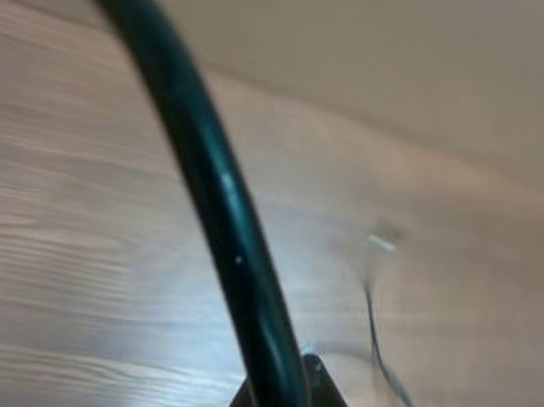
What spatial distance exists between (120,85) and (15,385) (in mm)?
345

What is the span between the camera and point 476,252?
2.092ft

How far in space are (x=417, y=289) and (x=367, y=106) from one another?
0.860 ft

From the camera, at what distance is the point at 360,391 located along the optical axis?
0.52 metres

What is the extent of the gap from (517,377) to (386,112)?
0.42 meters

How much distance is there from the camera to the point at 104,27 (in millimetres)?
560

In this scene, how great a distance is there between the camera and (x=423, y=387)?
21.38 inches

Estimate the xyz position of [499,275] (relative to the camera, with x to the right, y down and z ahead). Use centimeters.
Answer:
(34.1, 10.8, 63.7)

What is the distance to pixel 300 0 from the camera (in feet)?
1.56

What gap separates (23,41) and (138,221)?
0.820ft

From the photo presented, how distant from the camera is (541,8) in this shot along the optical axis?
43.6 centimetres

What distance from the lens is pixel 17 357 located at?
427 mm

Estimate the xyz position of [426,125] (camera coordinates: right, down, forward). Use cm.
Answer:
(22.6, -11.3, 63.8)

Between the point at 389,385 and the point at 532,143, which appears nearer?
the point at 389,385

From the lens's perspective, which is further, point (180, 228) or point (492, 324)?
point (492, 324)

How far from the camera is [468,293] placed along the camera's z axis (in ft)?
2.00

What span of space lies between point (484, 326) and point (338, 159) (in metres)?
0.31

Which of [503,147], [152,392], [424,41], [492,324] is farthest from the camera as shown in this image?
[503,147]

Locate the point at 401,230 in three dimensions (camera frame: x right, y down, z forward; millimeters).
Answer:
(181, 38, 608)

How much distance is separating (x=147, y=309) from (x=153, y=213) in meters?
0.11

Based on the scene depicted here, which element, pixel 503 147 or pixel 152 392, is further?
pixel 503 147

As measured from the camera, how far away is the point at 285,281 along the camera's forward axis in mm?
533

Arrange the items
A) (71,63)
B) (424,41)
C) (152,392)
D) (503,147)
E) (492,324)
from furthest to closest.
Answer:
(503,147) > (492,324) > (71,63) > (424,41) > (152,392)
